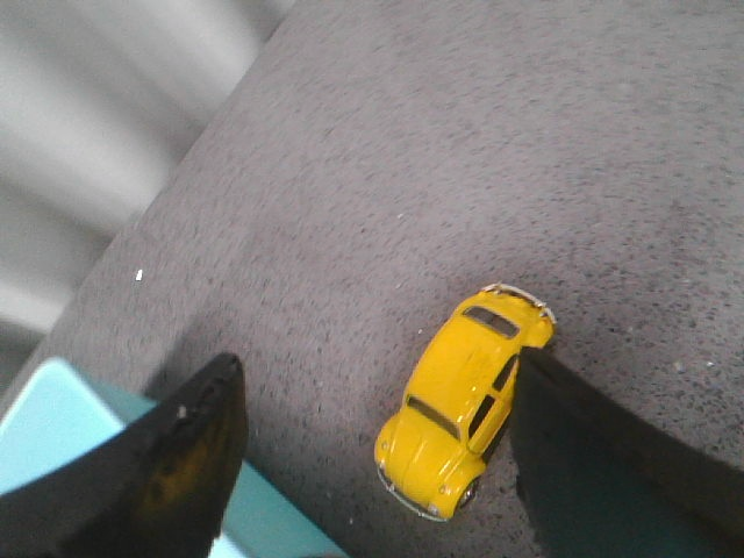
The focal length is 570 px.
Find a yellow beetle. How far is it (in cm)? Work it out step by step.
Position in the image: (458, 394)
Edges: (406, 504), (514, 287)
Apparent span = sqrt((514 - 406)^2 + (504 - 287)^2) = 242 px
True span ≈ 11.5 cm
Depth = focal length * true span / apparent span = 570 * 11.5 / 242 = 27.1 cm
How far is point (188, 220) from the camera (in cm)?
41.9
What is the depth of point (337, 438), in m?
0.304
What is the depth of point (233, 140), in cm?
43.6
